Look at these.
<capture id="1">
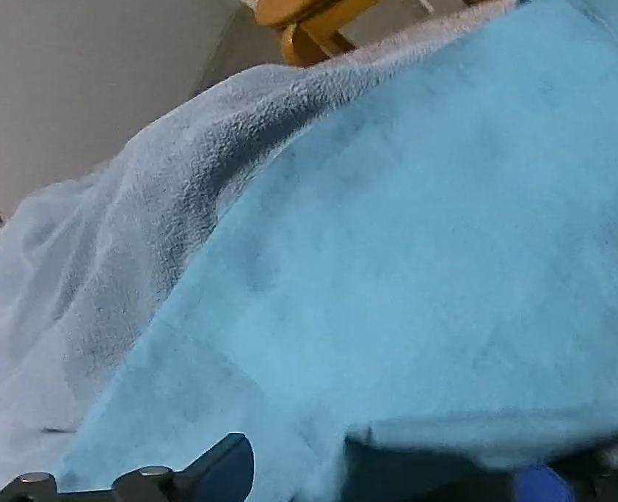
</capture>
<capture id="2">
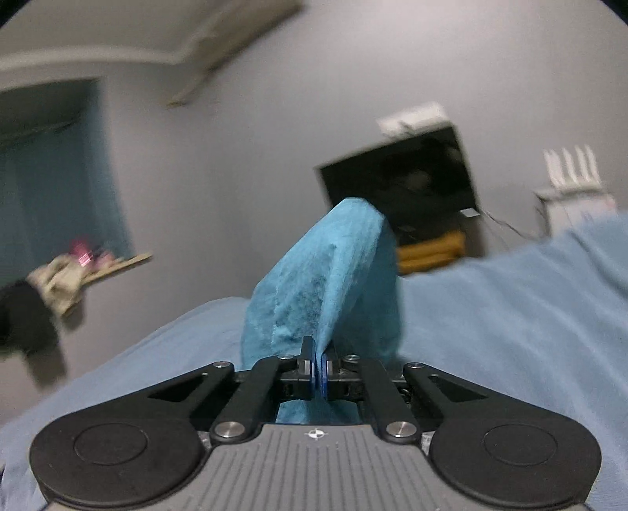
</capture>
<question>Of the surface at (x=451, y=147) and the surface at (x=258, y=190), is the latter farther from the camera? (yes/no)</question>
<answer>Yes.</answer>
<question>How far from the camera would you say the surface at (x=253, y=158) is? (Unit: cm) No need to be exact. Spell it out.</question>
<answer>One hundred ninety-five centimetres.</answer>
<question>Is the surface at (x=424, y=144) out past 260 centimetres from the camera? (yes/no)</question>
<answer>No.</answer>
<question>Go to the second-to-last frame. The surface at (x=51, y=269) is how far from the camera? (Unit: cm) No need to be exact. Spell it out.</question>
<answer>Forty-three centimetres.</answer>
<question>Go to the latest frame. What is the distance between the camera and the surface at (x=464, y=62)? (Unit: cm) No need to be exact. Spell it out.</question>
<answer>One hundred five centimetres.</answer>
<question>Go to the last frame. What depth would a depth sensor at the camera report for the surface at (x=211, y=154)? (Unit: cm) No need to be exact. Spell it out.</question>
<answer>Two hundred seventeen centimetres.</answer>
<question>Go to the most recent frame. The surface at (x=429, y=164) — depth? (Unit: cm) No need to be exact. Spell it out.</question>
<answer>One hundred twenty-one centimetres.</answer>
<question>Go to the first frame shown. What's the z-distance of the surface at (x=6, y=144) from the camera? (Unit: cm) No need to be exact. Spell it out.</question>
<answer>One hundred sixty-seven centimetres.</answer>
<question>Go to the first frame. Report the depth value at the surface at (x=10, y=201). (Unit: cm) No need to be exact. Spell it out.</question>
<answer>One hundred sixty-seven centimetres.</answer>
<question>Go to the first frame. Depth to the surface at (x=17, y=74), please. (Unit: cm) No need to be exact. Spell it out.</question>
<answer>One hundred seventy centimetres.</answer>
